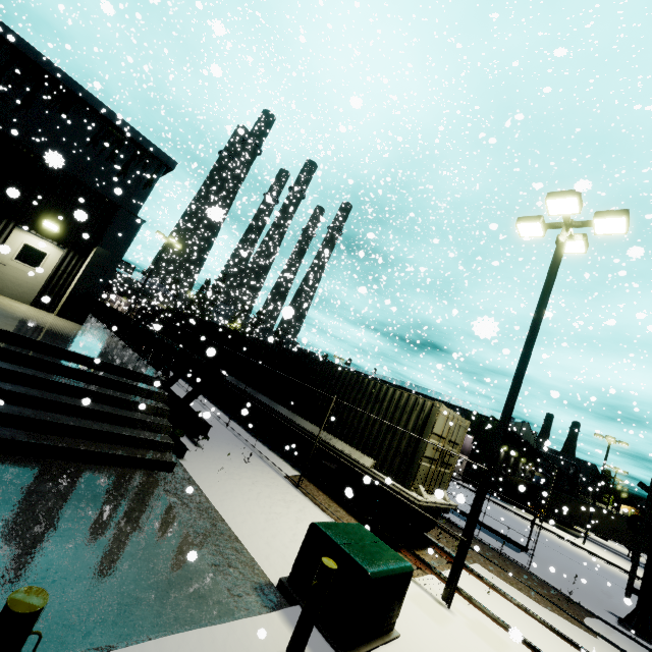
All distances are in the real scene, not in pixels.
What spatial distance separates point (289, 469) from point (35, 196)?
13.5m

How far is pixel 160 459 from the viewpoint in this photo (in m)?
7.31

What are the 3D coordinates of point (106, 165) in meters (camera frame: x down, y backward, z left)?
(-12.81, -26.03, 17.53)

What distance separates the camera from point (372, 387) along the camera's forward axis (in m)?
11.6

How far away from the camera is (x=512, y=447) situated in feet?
138

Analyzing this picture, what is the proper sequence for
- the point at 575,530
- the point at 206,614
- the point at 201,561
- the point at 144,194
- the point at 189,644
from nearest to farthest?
the point at 189,644 < the point at 206,614 < the point at 201,561 < the point at 144,194 < the point at 575,530

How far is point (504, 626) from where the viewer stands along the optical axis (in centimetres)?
705

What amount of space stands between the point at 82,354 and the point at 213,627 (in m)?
6.95

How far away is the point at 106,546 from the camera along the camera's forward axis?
447cm

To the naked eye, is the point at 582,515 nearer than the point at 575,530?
Yes

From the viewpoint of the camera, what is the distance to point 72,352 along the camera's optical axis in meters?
7.95

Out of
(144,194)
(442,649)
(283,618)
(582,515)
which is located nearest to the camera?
(283,618)

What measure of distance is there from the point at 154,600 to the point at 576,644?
972 cm

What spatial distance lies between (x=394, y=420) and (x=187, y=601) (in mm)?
7449

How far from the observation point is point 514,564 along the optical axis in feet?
40.0

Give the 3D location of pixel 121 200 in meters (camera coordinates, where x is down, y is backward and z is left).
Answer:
(-10.45, -27.08, 16.97)

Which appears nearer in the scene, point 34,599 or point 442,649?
point 34,599

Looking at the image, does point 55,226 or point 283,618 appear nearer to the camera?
point 283,618

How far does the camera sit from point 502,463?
4016 cm

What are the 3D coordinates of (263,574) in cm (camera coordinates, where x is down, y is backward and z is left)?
(413, -543, 104)

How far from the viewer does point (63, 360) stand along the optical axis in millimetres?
7832

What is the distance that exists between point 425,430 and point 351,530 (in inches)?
183

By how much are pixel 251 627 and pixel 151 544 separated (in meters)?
1.92
